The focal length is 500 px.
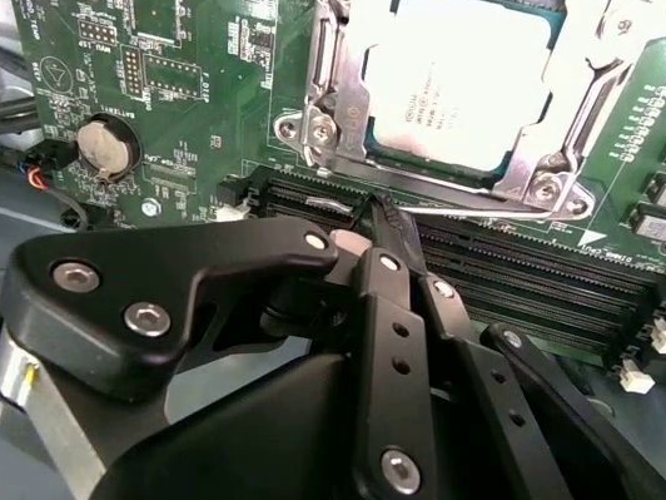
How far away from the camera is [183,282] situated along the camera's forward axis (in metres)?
0.08

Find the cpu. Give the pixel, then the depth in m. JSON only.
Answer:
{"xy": [456, 78], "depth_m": 0.133}

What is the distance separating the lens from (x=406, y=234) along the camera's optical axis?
0.475 ft

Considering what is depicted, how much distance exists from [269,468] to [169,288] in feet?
0.11

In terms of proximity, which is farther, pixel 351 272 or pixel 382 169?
pixel 382 169

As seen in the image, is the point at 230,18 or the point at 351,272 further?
the point at 230,18

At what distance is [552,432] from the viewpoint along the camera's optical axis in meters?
0.10

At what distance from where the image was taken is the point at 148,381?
2.80 inches

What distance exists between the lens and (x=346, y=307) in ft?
0.37

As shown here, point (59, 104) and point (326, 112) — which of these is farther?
point (59, 104)

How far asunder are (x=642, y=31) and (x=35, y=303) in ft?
0.46

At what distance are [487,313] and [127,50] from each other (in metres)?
0.15

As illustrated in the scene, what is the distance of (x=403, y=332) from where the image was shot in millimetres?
97

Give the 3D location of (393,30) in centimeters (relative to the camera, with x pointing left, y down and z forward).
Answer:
(-1.6, -5.8, 13.1)

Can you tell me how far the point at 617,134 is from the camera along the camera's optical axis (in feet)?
0.45

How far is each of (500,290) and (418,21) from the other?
9.5cm

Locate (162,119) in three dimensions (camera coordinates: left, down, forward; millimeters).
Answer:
(59, -45, 174)

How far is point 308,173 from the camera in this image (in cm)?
17.1
